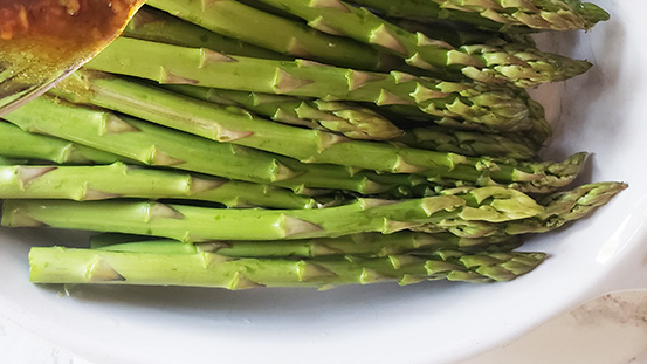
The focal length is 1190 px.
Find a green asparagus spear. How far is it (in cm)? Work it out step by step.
Location: (282, 224)
Edge pixels: (1, 219), (544, 214)
Apparent span = √((544 - 1)² + (219 - 214)²) = 543 px
Actual span ≈ 15.9 cm
Depth = focal length · actual span / apparent span = 1190 · 15.9 / 543 = 34.8 cm
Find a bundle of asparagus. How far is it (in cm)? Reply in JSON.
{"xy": [303, 108], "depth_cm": 34.3}
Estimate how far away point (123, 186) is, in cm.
34.8
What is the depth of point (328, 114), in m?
0.345
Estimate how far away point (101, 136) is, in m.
0.344
